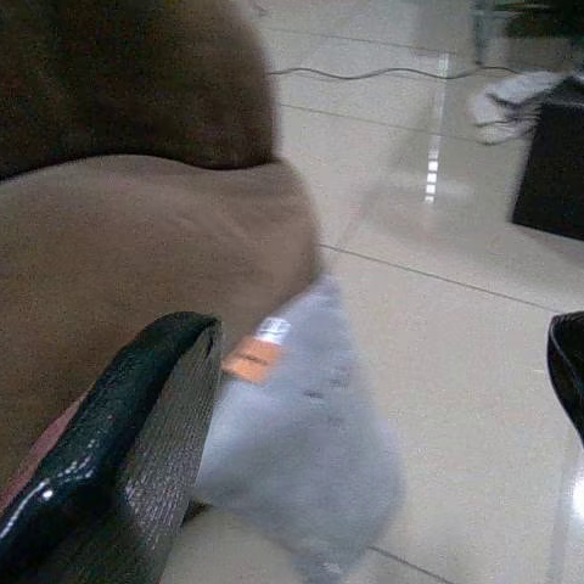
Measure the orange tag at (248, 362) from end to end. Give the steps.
True size ~ 4.5 cm
Opposite edges: (242, 377), (259, 339)
Size in pixels = sqrt((259 - 242)**2 + (377 - 339)**2) = 42 px
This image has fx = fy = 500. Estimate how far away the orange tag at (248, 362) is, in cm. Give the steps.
Depth = focal length * true size / size in pixels = 500 * 4.5 / 42 = 53.6 cm
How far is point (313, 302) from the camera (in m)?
0.557
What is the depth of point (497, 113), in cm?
137.6
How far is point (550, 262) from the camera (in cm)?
104.7
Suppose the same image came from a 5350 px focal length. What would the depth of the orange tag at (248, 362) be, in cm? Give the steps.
Depth = focal length * true size / size in pixels = 5350 * 4.5 / 42 = 573.2 cm
